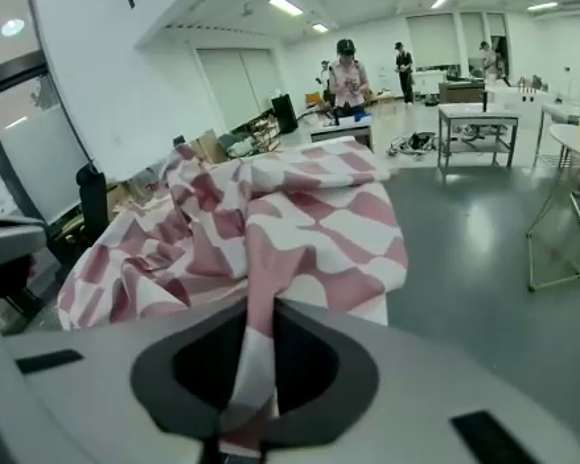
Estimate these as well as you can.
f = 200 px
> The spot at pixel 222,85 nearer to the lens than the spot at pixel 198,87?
No.
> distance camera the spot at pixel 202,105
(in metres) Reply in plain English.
Close to 2.83 m.
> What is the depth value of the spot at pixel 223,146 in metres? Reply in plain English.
About 3.15 m from the camera.
